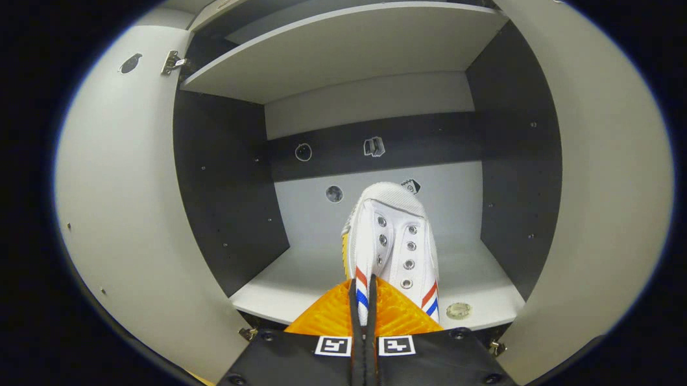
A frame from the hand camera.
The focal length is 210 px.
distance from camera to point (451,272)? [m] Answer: Approx. 0.312 m
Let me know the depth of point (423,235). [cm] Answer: Approx. 15.9 cm
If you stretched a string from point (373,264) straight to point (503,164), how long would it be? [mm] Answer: Approx. 291 mm
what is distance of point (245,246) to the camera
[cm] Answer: Approx. 38.4 cm
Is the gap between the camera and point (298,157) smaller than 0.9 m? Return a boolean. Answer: True
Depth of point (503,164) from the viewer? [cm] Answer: Approx. 26.2 cm
